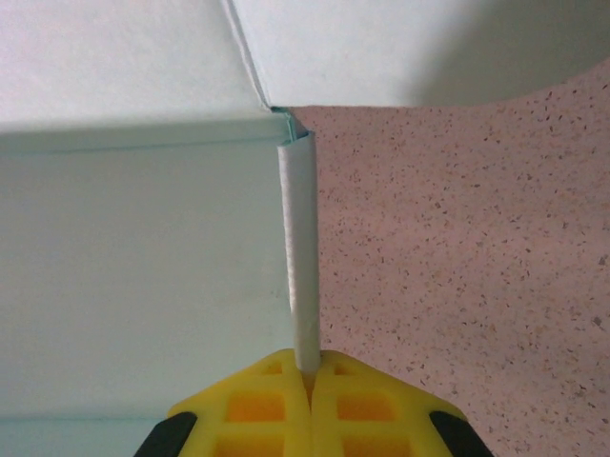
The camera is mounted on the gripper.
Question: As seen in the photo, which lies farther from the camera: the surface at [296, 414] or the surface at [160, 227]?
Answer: surface at [160, 227]

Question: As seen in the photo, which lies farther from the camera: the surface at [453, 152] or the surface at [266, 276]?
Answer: surface at [453, 152]

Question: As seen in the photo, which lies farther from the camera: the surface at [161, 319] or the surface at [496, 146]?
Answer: surface at [496, 146]

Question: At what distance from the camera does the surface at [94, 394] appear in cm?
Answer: 13.1

